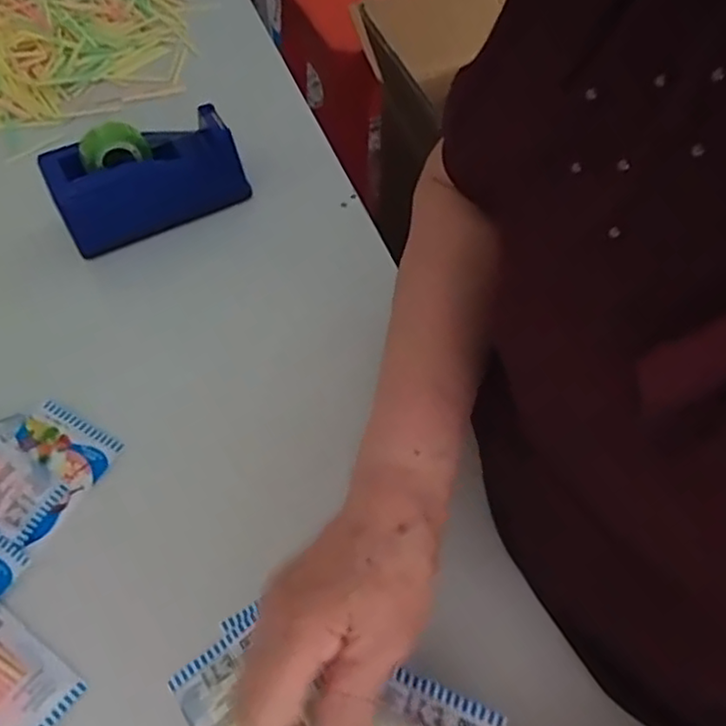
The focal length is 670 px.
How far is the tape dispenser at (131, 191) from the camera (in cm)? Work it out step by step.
Edge pixels: (56, 207), (234, 140)
Physical size ≈ 15.3 cm
Size in the image = √((234 − 56)² + (207 − 140)²) = 190 px
Distance from the camera = focal length × physical size ÷ size in the image = 670 × 15.3 ÷ 190 = 54.0 cm
